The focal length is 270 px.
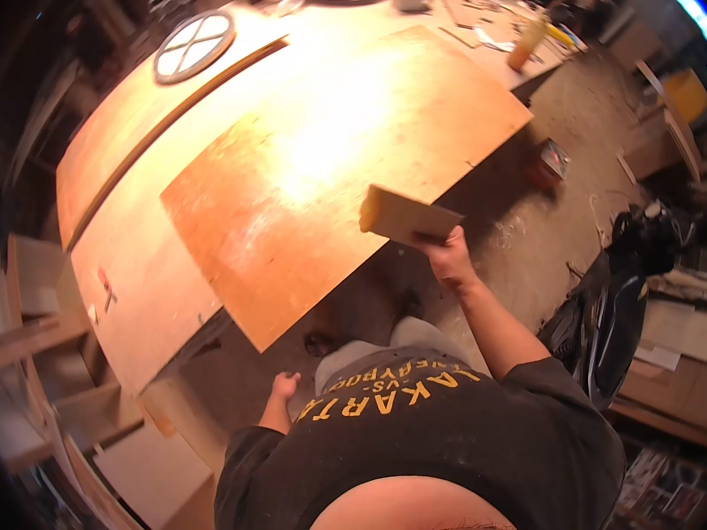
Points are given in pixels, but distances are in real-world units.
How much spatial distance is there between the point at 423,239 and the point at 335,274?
31.9cm

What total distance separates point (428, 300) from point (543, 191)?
114.4 centimetres

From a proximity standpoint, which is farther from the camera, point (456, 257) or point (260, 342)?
point (260, 342)

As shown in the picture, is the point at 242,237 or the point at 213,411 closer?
the point at 242,237

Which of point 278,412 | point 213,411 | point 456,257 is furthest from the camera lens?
point 213,411

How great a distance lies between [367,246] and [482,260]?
3.910 feet

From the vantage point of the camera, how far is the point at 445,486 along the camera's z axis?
0.142 m

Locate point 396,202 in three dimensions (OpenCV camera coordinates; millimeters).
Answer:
(56, -84, 353)

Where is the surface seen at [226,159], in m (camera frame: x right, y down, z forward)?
(-0.389, -0.316, 0.714)

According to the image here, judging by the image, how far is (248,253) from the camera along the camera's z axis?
0.680 m

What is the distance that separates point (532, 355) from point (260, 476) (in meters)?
0.413

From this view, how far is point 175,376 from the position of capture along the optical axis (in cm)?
136.2

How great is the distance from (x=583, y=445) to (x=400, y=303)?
4.182ft

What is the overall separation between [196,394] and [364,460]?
1751 millimetres

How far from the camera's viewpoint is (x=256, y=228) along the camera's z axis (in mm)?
688

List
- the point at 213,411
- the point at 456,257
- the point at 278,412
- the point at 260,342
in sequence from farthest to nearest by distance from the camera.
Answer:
the point at 213,411
the point at 260,342
the point at 278,412
the point at 456,257

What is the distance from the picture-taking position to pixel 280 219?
0.693 meters

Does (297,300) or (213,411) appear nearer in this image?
(297,300)

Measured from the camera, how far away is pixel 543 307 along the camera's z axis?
1.472 meters

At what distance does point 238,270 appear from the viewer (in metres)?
0.681

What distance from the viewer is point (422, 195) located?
69.2cm

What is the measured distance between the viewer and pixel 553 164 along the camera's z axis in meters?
1.286

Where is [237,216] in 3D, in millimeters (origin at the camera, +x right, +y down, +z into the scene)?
(-321, -133, 695)
